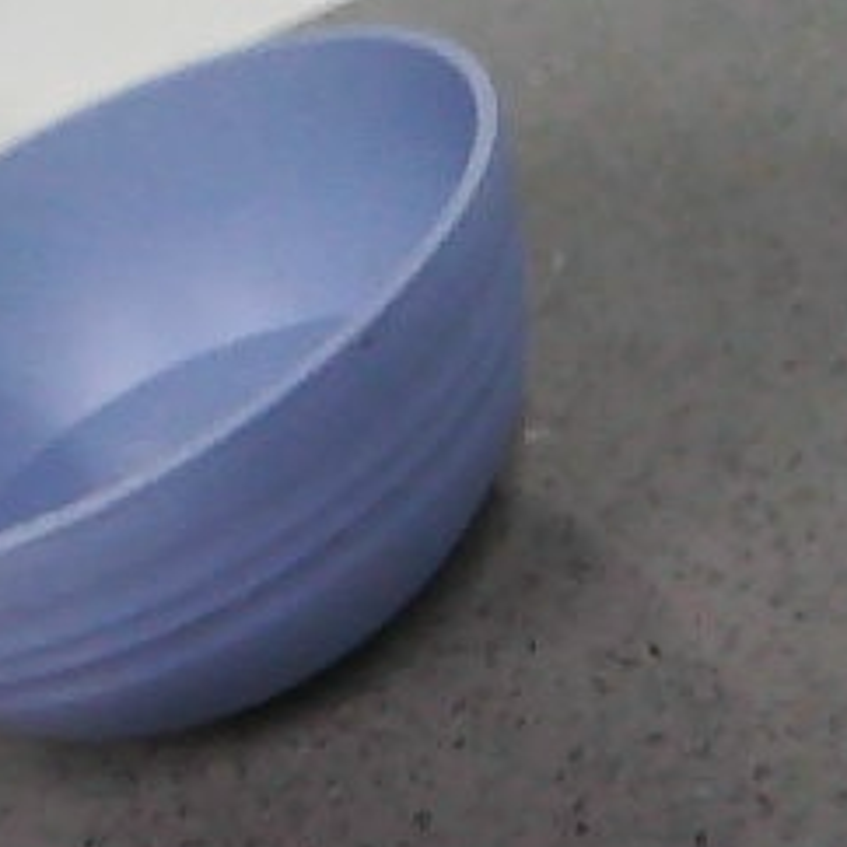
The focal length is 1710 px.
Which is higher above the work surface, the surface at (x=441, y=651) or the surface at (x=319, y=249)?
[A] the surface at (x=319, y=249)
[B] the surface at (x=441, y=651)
[A] the surface at (x=319, y=249)
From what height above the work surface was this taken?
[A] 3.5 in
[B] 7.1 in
[B] 7.1 in
